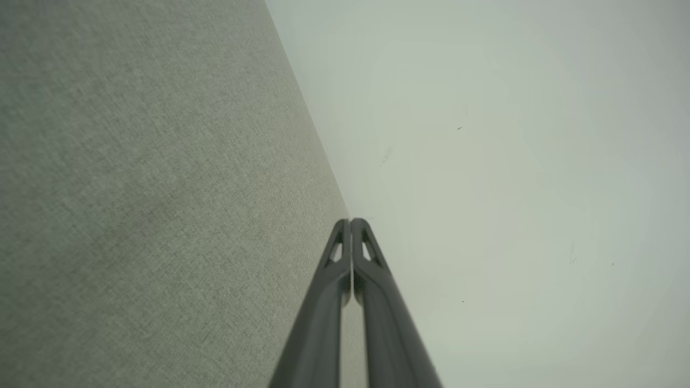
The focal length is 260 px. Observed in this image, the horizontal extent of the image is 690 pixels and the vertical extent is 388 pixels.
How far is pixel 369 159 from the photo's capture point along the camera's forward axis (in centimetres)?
62.0

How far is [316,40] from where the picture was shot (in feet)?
1.656

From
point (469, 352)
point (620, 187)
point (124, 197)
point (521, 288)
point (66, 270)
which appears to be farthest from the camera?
point (469, 352)

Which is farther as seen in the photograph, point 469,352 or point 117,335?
point 469,352

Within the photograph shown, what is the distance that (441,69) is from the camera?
20.24 inches

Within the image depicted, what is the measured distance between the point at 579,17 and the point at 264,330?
0.691 metres

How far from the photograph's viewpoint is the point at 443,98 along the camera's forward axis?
0.540 meters

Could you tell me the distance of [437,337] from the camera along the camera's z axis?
37.08 inches

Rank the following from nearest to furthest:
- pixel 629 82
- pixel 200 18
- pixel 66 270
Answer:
pixel 66 270 → pixel 200 18 → pixel 629 82

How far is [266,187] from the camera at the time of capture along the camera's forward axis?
0.733 feet

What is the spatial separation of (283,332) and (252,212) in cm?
9.8

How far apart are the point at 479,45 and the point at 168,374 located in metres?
0.630

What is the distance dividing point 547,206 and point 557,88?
287 mm

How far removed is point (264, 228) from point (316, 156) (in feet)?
0.577

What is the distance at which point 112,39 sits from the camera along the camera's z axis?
5.09 inches

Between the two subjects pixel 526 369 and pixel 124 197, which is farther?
pixel 526 369

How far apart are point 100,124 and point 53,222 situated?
0.160 feet

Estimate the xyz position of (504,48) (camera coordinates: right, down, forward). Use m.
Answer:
(0.300, -0.297, 0.484)

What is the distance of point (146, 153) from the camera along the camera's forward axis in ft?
0.441

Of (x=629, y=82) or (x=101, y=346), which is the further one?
(x=629, y=82)

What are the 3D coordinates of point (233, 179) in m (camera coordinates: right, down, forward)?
(-0.081, -0.018, 0.189)

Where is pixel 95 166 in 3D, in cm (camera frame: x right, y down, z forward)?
(-11.2, -1.7, 11.3)

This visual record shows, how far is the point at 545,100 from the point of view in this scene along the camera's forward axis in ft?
1.716
